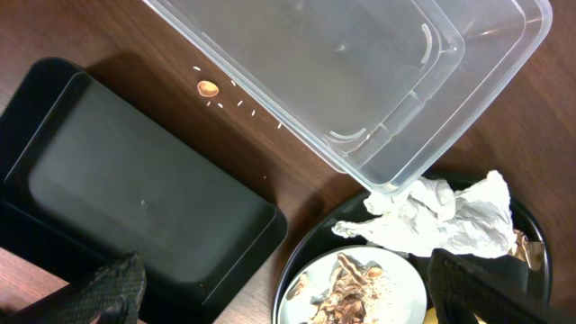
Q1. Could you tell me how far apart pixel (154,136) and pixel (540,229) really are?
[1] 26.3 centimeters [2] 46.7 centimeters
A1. [2] 46.7 centimeters

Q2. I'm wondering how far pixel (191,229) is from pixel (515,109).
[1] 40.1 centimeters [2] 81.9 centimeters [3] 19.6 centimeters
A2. [1] 40.1 centimeters

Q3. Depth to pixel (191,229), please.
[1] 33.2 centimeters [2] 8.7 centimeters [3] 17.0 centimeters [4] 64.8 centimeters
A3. [1] 33.2 centimeters

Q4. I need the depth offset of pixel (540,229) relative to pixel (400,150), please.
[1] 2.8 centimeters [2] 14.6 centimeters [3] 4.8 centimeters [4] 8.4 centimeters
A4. [4] 8.4 centimeters

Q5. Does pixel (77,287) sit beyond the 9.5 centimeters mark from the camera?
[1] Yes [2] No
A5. [2] No

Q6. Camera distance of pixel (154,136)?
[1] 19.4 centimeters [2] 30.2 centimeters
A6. [2] 30.2 centimeters

